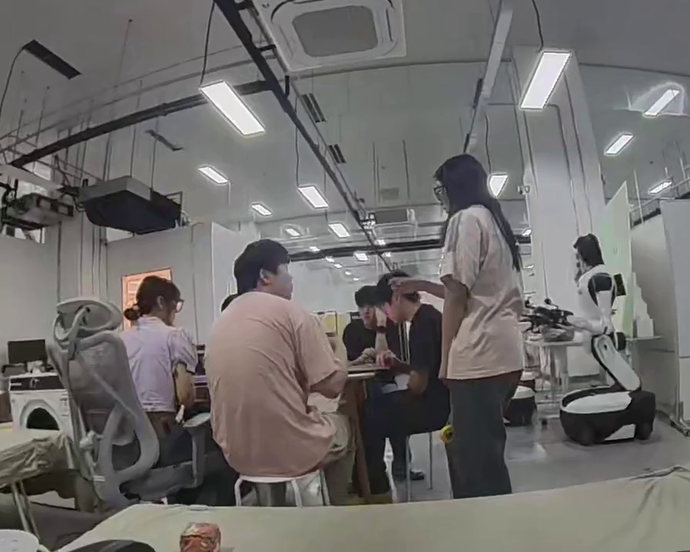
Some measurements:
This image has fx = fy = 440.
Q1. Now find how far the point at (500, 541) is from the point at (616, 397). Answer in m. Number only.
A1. 2.46

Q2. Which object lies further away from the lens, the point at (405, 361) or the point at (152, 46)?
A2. point at (152, 46)

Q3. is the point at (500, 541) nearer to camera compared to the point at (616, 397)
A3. Yes.

